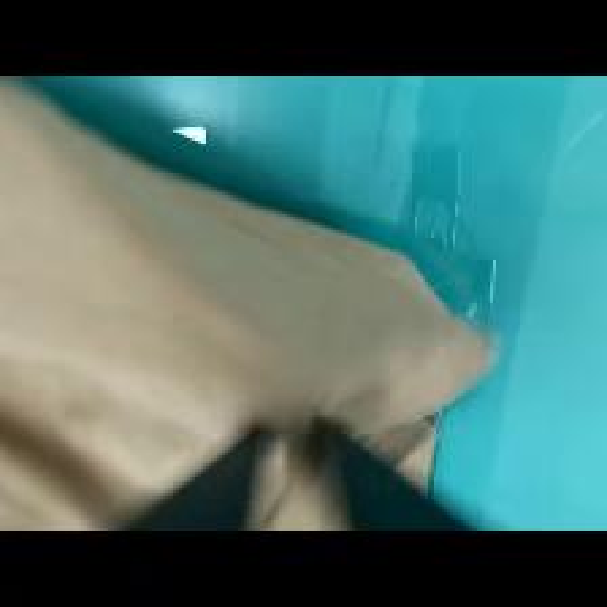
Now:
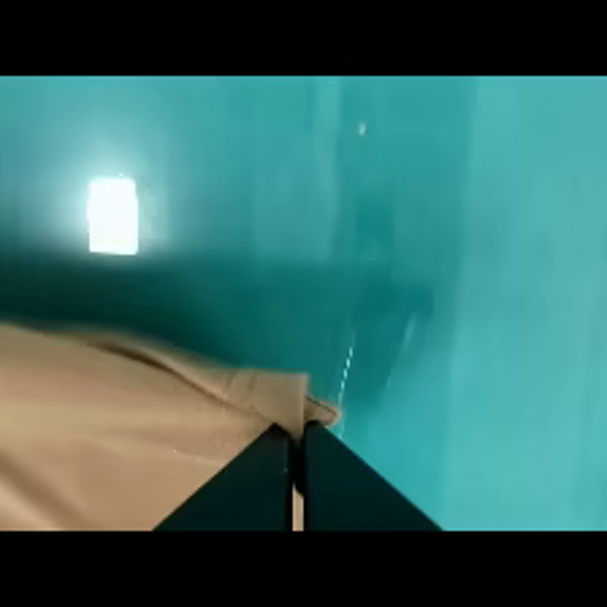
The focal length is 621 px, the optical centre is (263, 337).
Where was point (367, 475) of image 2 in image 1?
on the gripper
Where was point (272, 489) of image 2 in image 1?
on the gripper
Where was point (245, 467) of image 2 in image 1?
on the gripper
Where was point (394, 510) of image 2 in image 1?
on the gripper
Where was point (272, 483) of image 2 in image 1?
on the gripper
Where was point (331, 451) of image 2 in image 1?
on the gripper
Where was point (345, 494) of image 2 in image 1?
on the gripper
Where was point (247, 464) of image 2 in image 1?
on the gripper
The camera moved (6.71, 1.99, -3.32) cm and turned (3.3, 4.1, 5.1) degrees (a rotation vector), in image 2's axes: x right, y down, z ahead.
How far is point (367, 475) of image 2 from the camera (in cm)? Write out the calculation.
In image 1: it moves with the camera, so can't triangulate
Estimated depth ≈ 12.7 cm
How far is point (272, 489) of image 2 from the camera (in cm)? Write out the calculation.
In image 1: it moves with the camera, so can't triangulate
Estimated depth ≈ 12.4 cm
